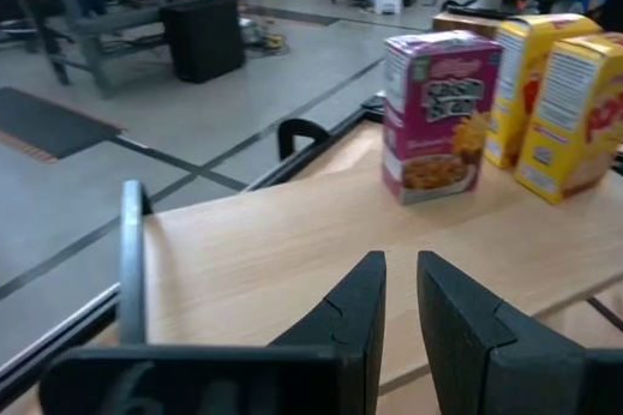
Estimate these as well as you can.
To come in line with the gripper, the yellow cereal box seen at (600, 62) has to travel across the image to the left.
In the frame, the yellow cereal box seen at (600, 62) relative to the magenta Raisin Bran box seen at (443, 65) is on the right.
